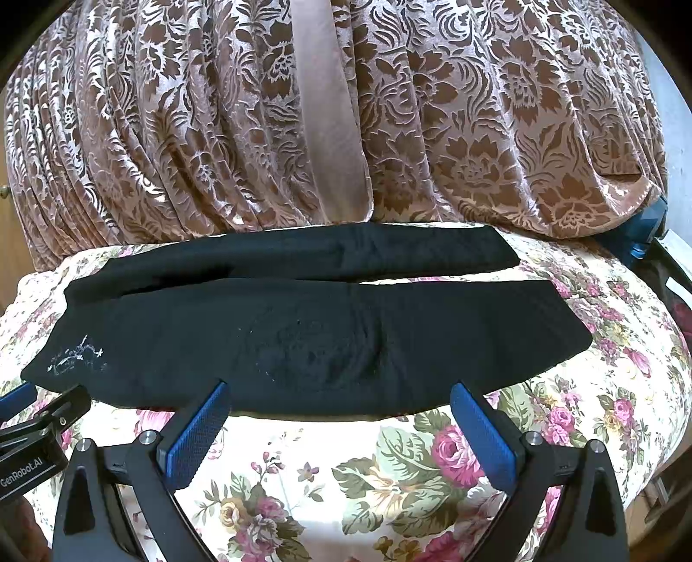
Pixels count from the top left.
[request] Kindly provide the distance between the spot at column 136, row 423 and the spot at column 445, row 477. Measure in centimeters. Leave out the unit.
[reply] 26.0
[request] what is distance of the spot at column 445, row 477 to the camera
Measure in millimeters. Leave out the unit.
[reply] 147
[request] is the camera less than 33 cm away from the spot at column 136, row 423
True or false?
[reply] True
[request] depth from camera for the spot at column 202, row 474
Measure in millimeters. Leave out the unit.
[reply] 144
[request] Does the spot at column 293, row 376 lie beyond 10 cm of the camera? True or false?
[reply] True
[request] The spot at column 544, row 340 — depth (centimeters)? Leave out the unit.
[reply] 24.9
